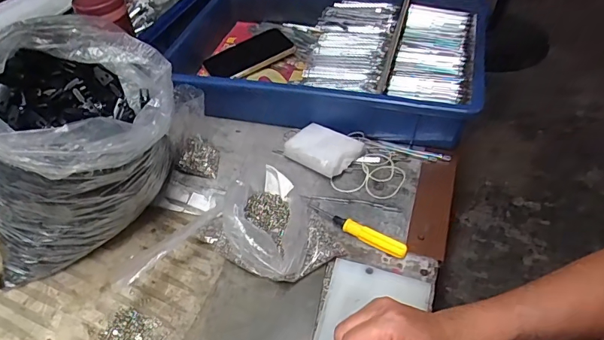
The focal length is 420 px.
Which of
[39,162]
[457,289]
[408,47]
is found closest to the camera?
[39,162]

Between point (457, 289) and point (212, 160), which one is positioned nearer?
point (212, 160)

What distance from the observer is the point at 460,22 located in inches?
24.84

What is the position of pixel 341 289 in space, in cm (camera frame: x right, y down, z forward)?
(3.7, 11.5, 40.9)

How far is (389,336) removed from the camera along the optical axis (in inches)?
12.48

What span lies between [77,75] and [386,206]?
0.356 m

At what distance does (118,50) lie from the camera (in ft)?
1.338

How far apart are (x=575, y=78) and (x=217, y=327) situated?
146.1cm

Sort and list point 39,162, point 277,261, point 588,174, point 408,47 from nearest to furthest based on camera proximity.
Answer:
point 39,162 → point 277,261 → point 408,47 → point 588,174

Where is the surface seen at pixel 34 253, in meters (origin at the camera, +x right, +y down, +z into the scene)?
(-0.273, 0.085, 0.402)

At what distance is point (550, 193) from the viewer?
3.927ft

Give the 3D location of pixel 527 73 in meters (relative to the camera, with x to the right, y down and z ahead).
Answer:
(0.709, -0.305, 1.429)

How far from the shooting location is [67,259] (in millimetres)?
424

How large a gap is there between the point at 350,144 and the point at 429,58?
16.2 cm

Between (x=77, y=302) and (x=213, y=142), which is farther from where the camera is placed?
(x=213, y=142)

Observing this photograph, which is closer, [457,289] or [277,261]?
[277,261]

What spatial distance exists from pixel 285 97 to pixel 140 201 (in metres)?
0.224

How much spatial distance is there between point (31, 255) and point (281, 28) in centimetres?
51.8

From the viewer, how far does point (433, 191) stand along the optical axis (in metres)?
0.513

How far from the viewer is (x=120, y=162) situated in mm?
343

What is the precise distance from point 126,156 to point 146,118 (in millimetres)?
44

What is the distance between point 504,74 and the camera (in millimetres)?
1403

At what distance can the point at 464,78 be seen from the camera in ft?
1.775
